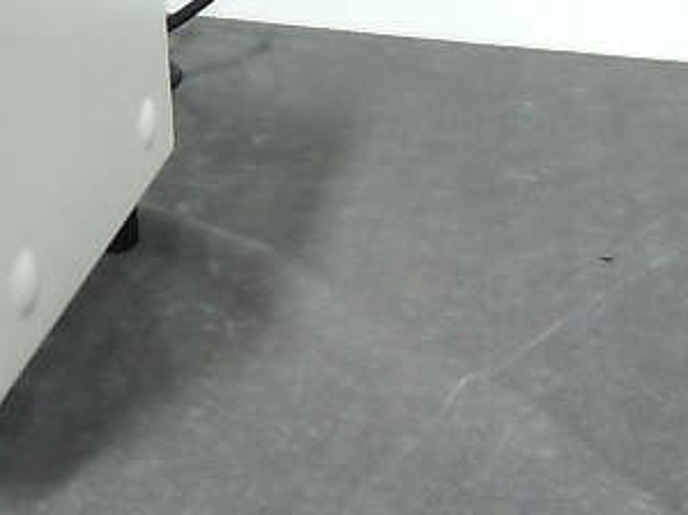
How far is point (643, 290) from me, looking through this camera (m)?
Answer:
Depth: 0.417 m.
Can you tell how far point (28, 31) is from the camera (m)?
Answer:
It's 0.286 m away.
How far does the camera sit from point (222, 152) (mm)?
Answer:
Maybe 515 mm.
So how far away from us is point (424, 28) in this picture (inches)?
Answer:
Around 27.1 in.
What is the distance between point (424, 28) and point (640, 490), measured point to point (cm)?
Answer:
Somewhere around 44.0 cm.
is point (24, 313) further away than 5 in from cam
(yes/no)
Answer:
yes
